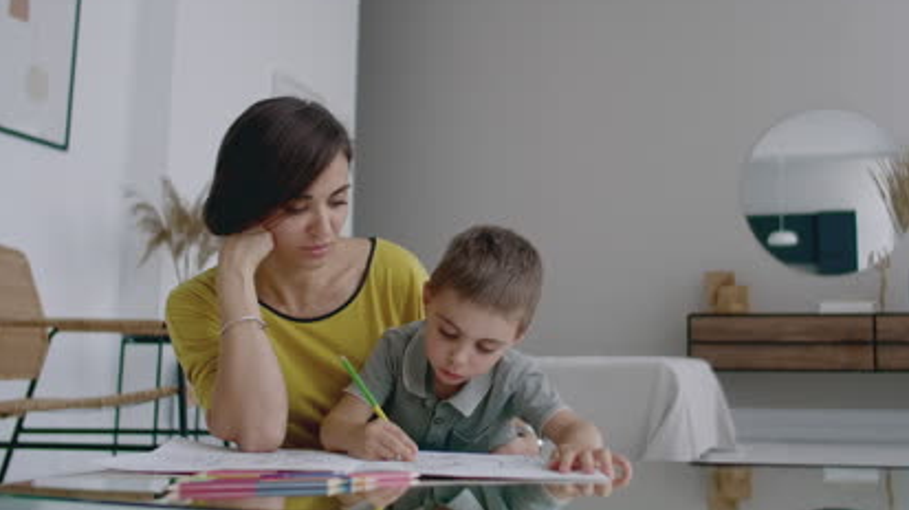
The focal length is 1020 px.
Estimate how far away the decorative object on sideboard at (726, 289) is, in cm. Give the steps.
Endpoints: (704, 291), (749, 291)
Real size ≈ 26.4 cm
Size in pixels = 749 - 704 = 45 px
Distance from the camera = focal length × real size / size in pixels = 1020 × 26.4 / 45 = 598.4 cm
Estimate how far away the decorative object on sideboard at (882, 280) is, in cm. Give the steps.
Endpoints: (883, 257), (883, 312)
Real size ≈ 32.1 cm
Size in pixels = 312 - 257 = 55 px
Distance from the camera = focal length × real size / size in pixels = 1020 × 32.1 / 55 = 595.3 cm
